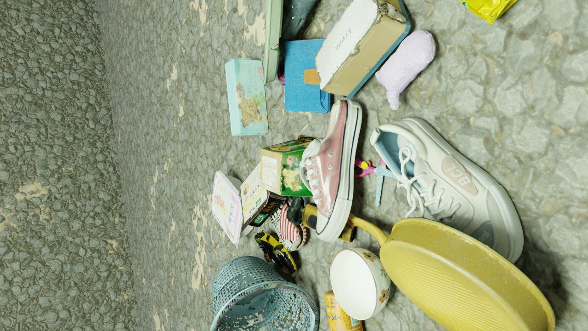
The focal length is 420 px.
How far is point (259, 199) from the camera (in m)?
0.870
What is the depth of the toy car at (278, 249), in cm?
93.7
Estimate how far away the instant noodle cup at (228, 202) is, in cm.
109.8
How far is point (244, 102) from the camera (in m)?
0.951
